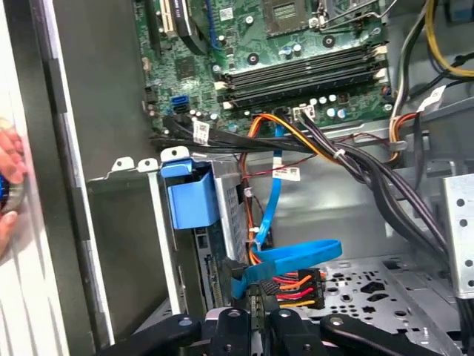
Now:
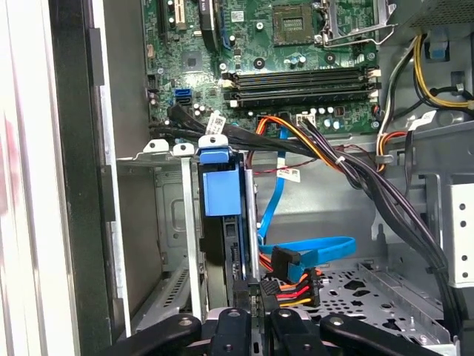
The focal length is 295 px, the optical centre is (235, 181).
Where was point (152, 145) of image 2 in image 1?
[119, 164]
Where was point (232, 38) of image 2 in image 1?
[221, 37]
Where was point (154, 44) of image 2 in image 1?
[149, 56]
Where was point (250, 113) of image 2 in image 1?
[247, 113]
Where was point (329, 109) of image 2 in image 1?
[331, 97]
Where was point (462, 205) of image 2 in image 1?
[460, 201]
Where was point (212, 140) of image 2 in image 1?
[174, 153]
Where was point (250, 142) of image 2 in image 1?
[240, 144]
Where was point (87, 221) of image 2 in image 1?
[63, 241]
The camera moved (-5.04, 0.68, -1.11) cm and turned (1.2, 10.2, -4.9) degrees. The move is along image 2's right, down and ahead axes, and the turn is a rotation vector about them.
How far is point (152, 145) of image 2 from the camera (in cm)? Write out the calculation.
Same point in image 1: (119, 164)
Lens distortion: small
Corrected for the turn = (119, 164) rotated by (-1.2, -10.2, 4.9) degrees = (55, 156)
Shift in x = 55 - 152 = -97 px
Pixels from centre = 55 - 235 = -180 px
Depth = (focal length · move right - pixels from centre · move ahead) / shift = (295 · (-5.04) - (-180) · (-1.11)) / (-97) = (-1486.8 - 199.8) / (-97) = -1686.6 / (-97) = 17.4 cm
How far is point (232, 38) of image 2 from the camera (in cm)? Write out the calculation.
Same point in image 1: (221, 37)
Lens distortion: small
Corrected for the turn = (221, 37) rotated by (-1.2, -10.2, 4.9) degrees = (180, 39)
Shift in x = 180 - 232 = -52 px
Pixels from centre = 180 - 235 = -55 px
Depth = (focal length · move right - pixels from centre · move ahead) / shift = (295 · (-5.04) - (-55) · (-1.11)) / (-52) = (-1486.8 - 61.05) / (-52) = -1547.85 / (-52) = 29.8 cm
